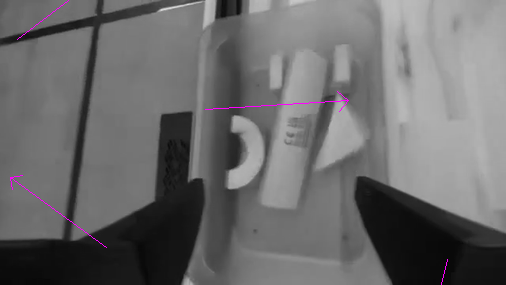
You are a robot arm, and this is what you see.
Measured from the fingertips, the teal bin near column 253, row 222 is 11.8 cm away.
